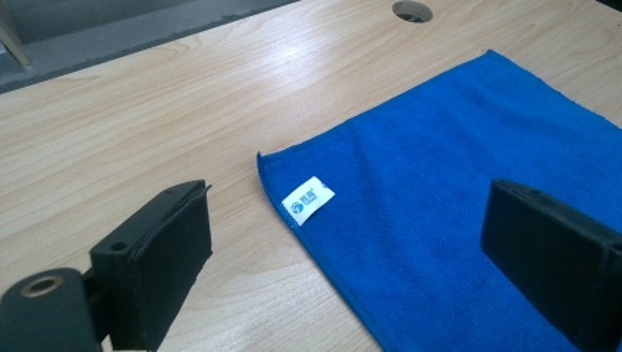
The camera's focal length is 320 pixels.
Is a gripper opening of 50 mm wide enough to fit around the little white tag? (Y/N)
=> Y.
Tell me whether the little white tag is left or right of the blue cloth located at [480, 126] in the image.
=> Left.
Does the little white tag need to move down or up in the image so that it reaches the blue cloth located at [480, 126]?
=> Up.
